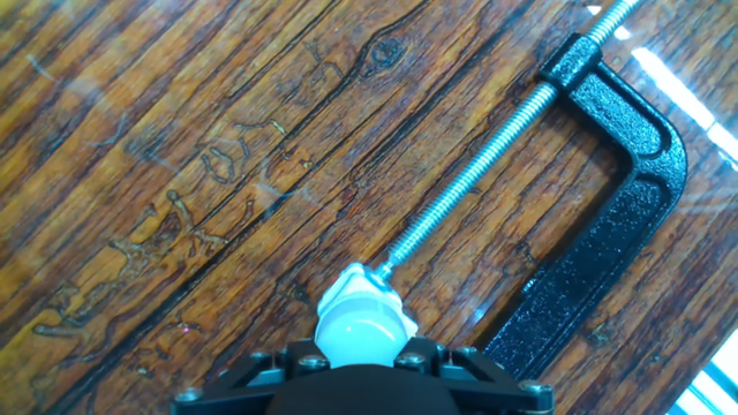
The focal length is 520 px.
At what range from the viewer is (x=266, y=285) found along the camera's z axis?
0.363m

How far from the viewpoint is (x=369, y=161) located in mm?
365

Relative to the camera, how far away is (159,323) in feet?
1.179

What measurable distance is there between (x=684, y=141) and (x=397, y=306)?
0.237 m

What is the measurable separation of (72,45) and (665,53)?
1.351 feet

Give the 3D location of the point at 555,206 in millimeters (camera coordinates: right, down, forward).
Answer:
(129, 3, 370)

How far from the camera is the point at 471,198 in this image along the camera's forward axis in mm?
368

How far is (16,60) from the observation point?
35.1cm

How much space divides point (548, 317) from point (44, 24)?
0.395 m

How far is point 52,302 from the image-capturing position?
14.00 inches

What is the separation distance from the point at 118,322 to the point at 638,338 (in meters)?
0.364

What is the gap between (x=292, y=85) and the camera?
1.183 feet

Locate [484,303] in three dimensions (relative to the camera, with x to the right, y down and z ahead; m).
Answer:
(0.079, 0.072, 0.369)

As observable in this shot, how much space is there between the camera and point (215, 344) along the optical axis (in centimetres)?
36.1

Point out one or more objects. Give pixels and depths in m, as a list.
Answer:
- bulb [362, 326]: 0.267 m
